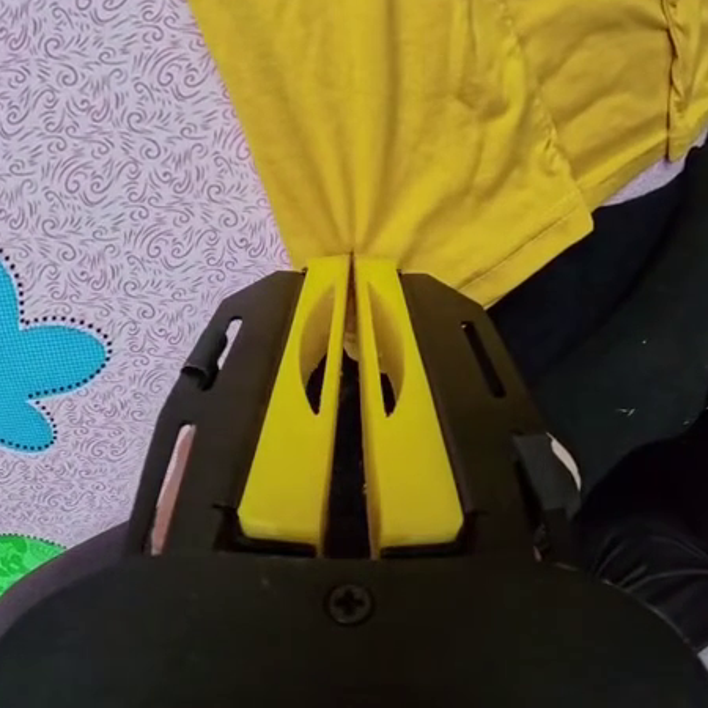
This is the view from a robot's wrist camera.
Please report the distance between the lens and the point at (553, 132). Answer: 19.9 cm
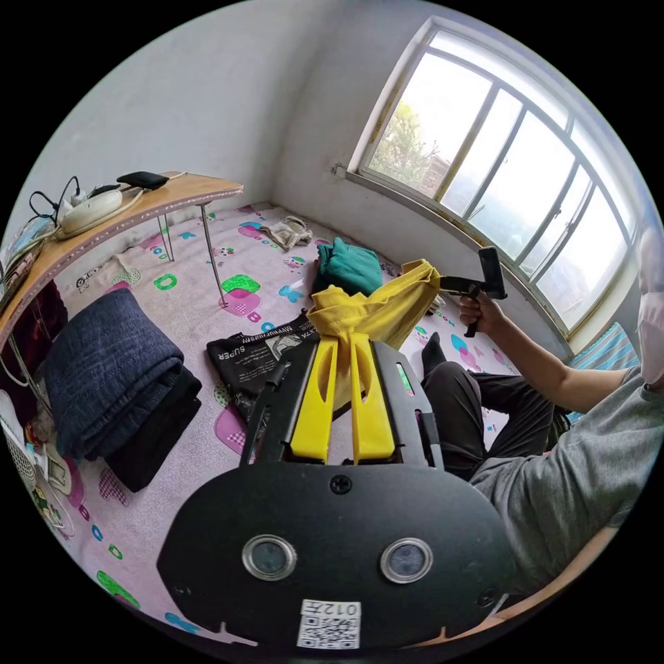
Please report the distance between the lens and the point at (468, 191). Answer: 110.0 cm
